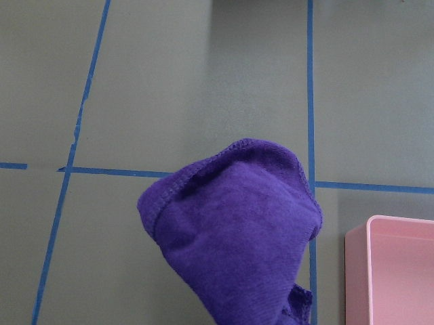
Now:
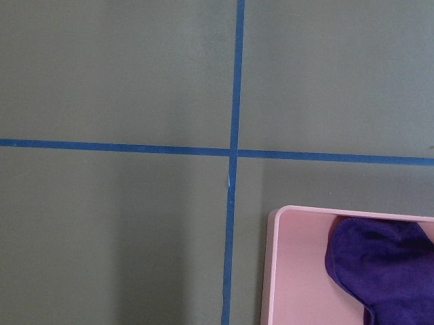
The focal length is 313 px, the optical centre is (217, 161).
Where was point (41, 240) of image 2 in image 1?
[154, 253]
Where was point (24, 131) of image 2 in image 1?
[143, 164]
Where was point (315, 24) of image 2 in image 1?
[369, 87]
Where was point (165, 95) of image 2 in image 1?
[255, 139]
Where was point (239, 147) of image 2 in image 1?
[316, 180]
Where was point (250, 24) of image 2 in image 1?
[318, 88]
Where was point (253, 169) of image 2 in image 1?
[329, 197]
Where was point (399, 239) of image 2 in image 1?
out of view
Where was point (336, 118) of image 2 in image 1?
[393, 158]
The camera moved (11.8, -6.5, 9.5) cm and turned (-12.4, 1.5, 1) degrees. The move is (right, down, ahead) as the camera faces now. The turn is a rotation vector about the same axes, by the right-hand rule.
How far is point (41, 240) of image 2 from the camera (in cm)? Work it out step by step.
Same point in image 1: (154, 253)
Lens distortion: small
Corrected for the turn = (154, 253) rotated by (12.4, -1.5, -1) degrees = (149, 184)
Shift in x = 149 - 41 = 108 px
Pixels from centre = 149 - 217 = -68 px
Depth = (focal length · move right - pixels from centre · move ahead) / shift = (313 · 11.8 - (-68) · 9.5) / 108 = (3693.4 - (-646)) / 108 = 4339.4 / 108 = 40.2 cm
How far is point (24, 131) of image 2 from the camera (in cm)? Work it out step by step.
Same point in image 1: (143, 164)
Lens distortion: small
Corrected for the turn = (143, 164) rotated by (12.4, -1.5, -1) degrees = (132, 97)
Shift in x = 132 - 24 = 108 px
Pixels from centre = 132 - 217 = -85 px
Depth = (focal length · move right - pixels from centre · move ahead) / shift = (313 · 11.8 - (-85) · 9.5) / 108 = (3693.4 - (-807.5)) / 108 = 4500.9 / 108 = 41.7 cm
